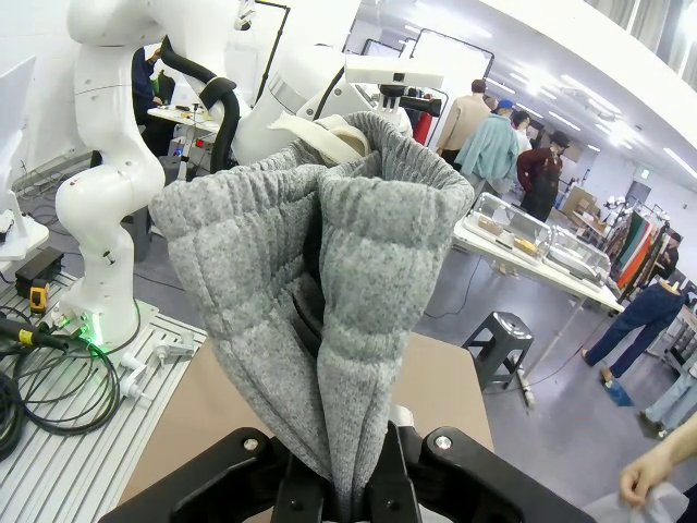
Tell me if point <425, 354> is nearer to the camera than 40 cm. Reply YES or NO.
NO
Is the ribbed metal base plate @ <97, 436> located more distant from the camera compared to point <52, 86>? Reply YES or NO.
NO
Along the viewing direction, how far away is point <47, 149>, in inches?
The camera sees point <47, 149> at a depth of 96.5 in.
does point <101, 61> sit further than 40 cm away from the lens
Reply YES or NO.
YES
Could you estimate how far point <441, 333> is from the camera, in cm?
The distance from the camera to point <441, 333> is 266.3 cm.
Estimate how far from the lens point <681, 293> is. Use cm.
Along the camera's viewing axis, point <681, 293> is 220.7 cm out.
